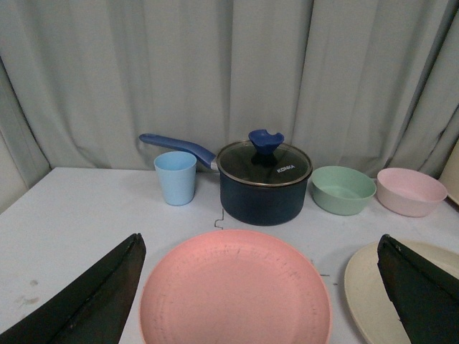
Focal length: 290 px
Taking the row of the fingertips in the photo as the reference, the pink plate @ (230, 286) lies below it.
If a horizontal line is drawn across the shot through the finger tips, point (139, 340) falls below it.
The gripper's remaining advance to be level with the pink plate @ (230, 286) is 183 mm.
